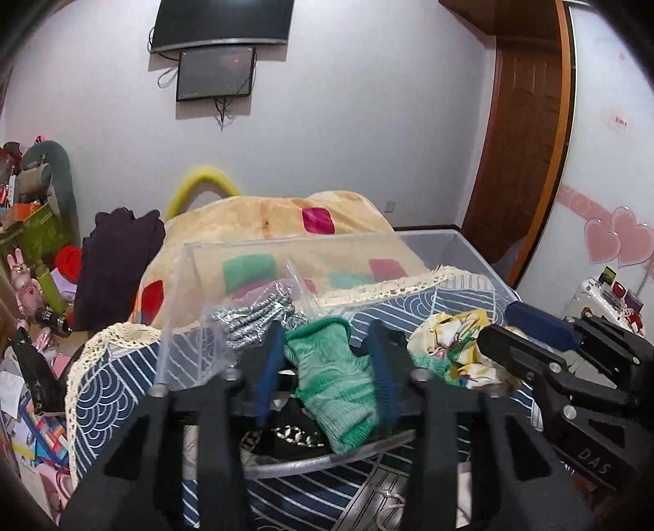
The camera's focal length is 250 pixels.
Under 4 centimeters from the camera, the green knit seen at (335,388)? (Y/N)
N
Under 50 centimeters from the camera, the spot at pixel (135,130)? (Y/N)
N
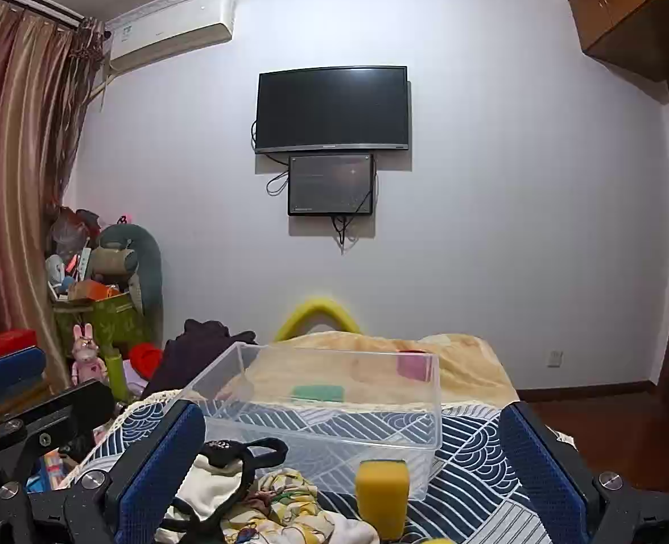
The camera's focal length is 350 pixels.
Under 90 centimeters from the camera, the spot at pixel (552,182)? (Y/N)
N
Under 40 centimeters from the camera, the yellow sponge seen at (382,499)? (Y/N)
Y
